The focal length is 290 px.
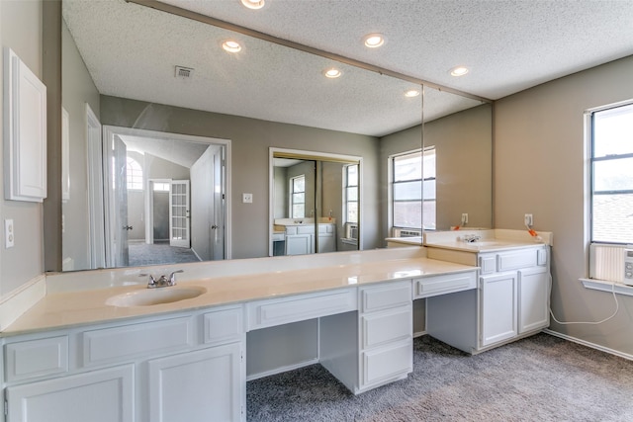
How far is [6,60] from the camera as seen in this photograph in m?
1.13

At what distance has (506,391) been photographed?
6.45ft

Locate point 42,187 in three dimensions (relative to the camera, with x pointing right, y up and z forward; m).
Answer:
(-1.36, 0.12, 1.42)

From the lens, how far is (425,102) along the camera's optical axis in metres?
2.99

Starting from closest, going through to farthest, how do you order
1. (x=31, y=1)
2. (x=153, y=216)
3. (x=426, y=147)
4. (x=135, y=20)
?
(x=31, y=1), (x=135, y=20), (x=153, y=216), (x=426, y=147)

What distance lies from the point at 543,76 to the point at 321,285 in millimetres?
2914

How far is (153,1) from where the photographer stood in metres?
1.69

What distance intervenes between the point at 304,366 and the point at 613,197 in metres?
3.02

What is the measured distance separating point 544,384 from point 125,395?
262 centimetres

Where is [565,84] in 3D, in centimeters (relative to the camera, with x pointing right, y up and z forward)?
(238, 121, 274)

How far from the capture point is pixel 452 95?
3.06m

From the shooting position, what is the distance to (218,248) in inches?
85.7

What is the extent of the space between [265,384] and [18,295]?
5.01 feet

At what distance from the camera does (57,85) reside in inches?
61.7

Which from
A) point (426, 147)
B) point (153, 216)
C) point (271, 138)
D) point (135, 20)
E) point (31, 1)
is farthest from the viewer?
point (426, 147)

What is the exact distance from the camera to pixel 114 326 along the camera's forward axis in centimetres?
123

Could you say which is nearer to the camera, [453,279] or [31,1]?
[31,1]

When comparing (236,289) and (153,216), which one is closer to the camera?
(236,289)

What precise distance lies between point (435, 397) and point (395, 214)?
167cm

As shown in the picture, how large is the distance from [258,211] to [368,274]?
1.03 metres

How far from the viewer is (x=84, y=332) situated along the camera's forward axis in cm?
119

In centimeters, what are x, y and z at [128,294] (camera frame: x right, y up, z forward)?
(-104, -46, 158)
